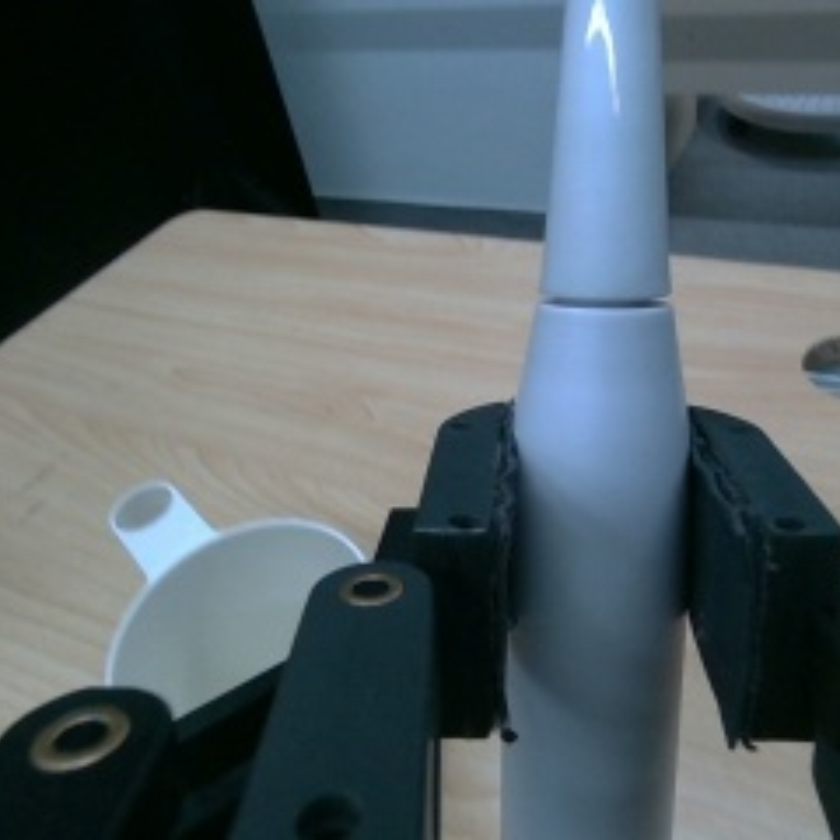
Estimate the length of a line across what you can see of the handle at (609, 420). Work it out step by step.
True size ≈ 2.1 cm
Opposite edges: (515, 417), (686, 424)
Size in pixels = √((686 - 515)² + (424 - 417)²) = 171 px
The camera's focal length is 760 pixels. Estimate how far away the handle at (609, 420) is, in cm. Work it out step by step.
Distance from the camera = focal length · true size / size in pixels = 760 · 2.1 / 171 = 9.3 cm
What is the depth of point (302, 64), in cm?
146.3
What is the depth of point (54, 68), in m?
1.084
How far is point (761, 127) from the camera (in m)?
1.851
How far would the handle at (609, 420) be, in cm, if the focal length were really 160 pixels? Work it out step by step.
Distance from the camera = focal length · true size / size in pixels = 160 · 2.1 / 171 = 2.0 cm
